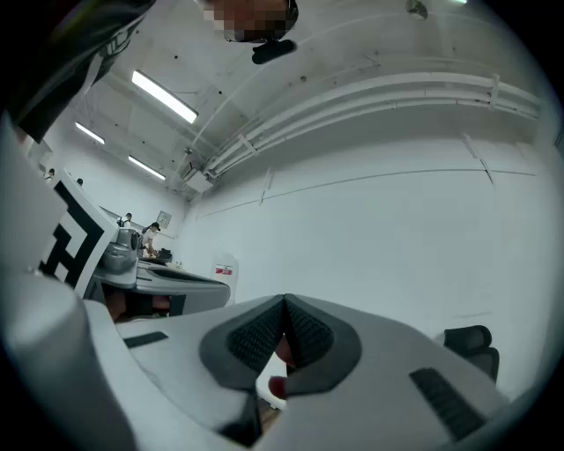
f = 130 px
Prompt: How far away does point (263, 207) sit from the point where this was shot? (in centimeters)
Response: 175.9 cm

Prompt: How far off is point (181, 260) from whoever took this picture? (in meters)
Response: 2.906 m

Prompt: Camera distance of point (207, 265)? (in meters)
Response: 2.032 m

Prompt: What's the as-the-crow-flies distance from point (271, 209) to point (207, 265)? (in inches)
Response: 58.9 in

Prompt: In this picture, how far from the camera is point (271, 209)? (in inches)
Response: 64.7 in

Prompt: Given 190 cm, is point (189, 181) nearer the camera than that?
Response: nope

